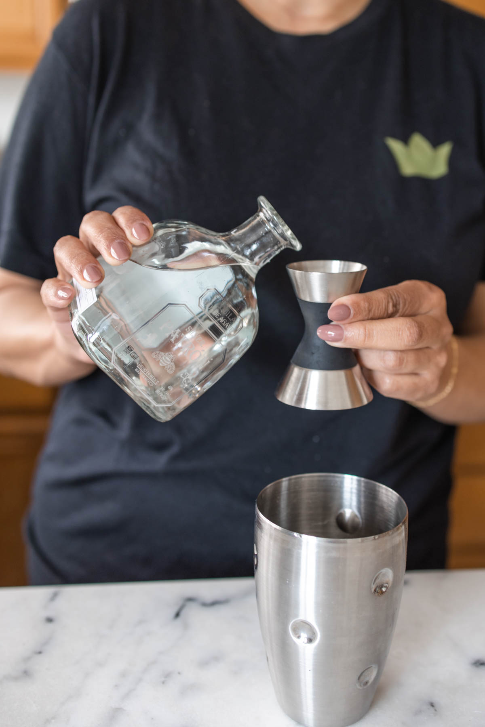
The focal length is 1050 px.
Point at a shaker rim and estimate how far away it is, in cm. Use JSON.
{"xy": [321, 537], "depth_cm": 59.4}
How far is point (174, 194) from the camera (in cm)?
83.8
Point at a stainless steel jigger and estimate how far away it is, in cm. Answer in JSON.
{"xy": [315, 355], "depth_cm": 64.6}
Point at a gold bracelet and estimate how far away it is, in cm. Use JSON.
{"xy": [449, 380], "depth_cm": 81.6}
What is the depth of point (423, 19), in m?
0.89
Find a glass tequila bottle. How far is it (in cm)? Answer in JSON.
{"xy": [178, 308], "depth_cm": 65.8}
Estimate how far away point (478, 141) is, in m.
0.89
